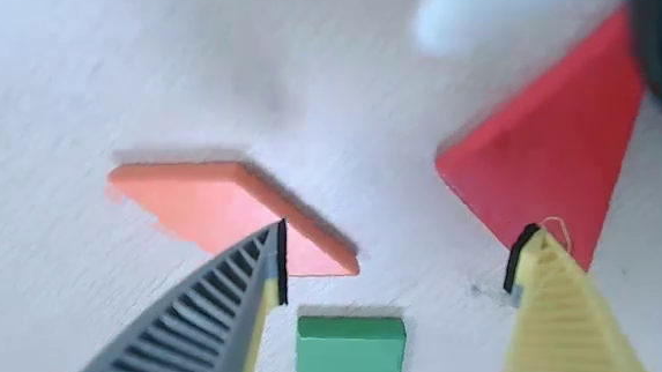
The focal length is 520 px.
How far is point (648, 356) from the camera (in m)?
0.178
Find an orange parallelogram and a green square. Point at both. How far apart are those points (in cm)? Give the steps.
Orange parallelogram: at (228, 208), depth ≈ 14.0 cm
Green square: at (349, 362), depth ≈ 16.4 cm
Offset across the image ≈ 6.0 cm
Depth offset = 16.4 - 14.0 = 2.4 cm
Straight-line distance = √(offset across the image² + depth offset²) = √(6.0² + 2.4²) = 6.5 cm
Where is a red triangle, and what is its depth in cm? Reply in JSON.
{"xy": [551, 169], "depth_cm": 14.0}
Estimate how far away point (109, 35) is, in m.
0.122
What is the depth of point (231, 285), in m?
0.101
